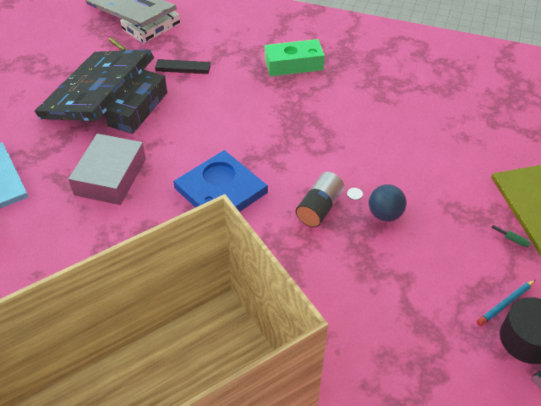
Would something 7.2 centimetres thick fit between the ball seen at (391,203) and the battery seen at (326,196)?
no

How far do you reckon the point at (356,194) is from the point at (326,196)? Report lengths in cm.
5.5

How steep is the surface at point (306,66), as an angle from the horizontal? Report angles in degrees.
90

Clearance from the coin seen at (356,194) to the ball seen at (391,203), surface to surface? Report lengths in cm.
2.0

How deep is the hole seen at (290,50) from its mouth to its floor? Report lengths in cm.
0.8

